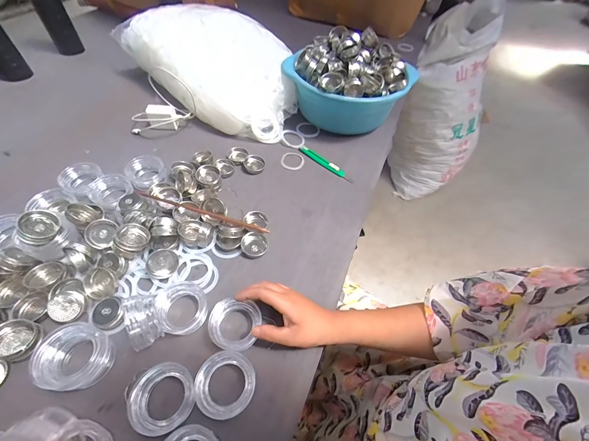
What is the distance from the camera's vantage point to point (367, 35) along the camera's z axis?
61.4cm

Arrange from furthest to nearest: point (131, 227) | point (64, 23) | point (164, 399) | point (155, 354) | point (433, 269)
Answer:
point (433, 269) → point (64, 23) → point (131, 227) → point (155, 354) → point (164, 399)

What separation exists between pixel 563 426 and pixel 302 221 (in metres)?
0.391

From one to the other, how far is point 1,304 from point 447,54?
1.477 m

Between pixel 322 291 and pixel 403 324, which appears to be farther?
pixel 322 291

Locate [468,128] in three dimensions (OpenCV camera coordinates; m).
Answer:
(0.825, -0.435, 1.281)

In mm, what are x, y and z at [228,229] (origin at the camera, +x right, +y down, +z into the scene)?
(-109, 15, 445)

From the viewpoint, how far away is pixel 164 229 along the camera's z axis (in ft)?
1.407

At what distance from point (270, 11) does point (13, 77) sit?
990mm

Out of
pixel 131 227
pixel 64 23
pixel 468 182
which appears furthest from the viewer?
pixel 468 182

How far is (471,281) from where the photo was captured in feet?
1.108

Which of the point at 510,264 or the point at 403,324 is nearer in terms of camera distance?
the point at 403,324

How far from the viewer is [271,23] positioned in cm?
124.5

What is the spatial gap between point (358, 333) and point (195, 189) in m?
0.374

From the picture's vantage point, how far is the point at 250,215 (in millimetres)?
486

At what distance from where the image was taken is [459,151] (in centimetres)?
135.7

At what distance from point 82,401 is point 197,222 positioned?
0.266 meters

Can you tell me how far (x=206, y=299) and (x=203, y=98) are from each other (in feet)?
1.446

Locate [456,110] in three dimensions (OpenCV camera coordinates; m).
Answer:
(0.726, -0.494, 1.207)

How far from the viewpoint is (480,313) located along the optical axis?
322mm

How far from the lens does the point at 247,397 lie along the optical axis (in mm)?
326

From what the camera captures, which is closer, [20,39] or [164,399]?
[164,399]

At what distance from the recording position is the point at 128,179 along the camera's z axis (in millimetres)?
505
